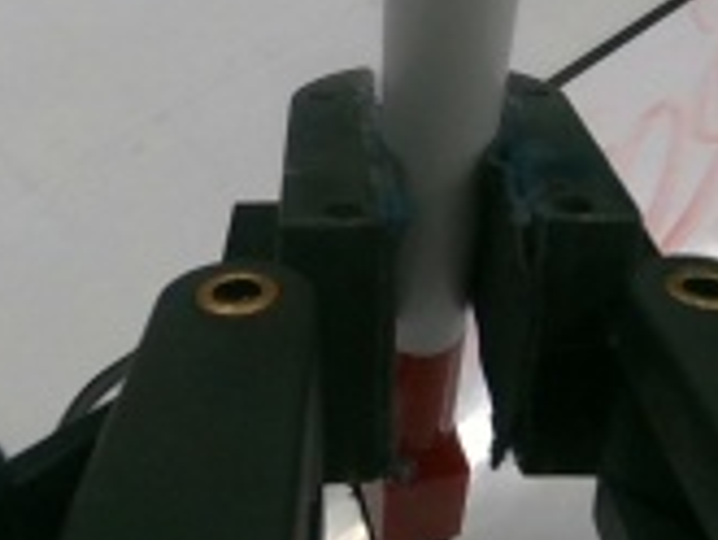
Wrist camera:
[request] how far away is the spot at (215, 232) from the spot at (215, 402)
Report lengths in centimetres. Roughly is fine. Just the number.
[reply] 12
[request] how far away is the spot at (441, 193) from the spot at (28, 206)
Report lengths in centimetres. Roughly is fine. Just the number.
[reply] 12
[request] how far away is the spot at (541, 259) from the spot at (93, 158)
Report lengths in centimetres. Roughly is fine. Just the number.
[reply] 13
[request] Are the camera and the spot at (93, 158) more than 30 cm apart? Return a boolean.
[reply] False
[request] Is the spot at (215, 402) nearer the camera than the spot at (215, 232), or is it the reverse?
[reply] spot at (215, 402)
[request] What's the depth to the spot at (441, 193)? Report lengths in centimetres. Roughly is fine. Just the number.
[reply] 9
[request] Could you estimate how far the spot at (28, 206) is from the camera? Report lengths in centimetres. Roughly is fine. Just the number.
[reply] 18
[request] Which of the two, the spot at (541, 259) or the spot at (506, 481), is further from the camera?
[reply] spot at (506, 481)
